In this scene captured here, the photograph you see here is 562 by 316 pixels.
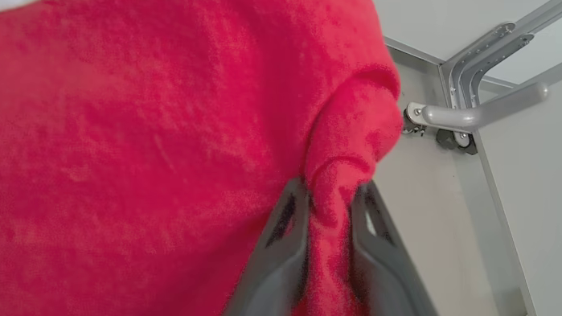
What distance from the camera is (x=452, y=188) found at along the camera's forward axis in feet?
2.522

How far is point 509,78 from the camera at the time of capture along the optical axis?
85.7 cm

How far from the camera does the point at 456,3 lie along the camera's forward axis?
24.44 inches

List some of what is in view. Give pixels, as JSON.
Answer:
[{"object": "folded red garment", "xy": [51, 152]}]

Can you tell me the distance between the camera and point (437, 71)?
84.5 cm
